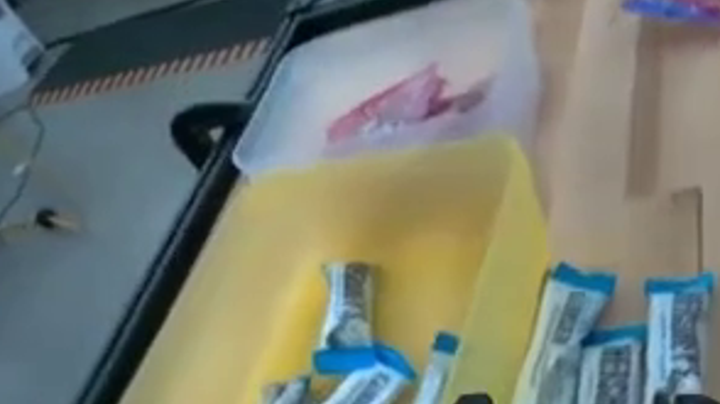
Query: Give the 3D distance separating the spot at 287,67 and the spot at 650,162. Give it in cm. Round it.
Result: 28
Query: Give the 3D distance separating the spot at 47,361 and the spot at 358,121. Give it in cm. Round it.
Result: 205
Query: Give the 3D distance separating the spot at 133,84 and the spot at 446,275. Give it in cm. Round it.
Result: 324
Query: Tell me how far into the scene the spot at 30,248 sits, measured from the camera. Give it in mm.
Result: 2915
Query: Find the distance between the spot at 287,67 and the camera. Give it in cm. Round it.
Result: 60
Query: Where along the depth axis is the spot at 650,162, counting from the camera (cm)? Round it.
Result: 43
